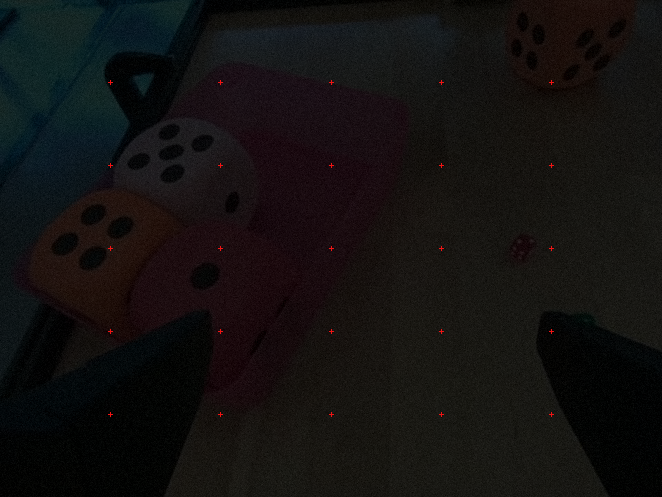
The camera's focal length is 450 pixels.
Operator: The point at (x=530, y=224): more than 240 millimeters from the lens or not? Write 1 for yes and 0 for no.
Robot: 1
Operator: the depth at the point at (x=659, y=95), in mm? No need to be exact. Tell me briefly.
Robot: Looks like 419 millimeters.
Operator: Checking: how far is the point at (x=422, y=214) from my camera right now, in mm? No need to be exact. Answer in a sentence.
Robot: The camera is 367 millimeters from the point at (x=422, y=214).
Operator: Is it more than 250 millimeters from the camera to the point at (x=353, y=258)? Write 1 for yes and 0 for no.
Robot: 1
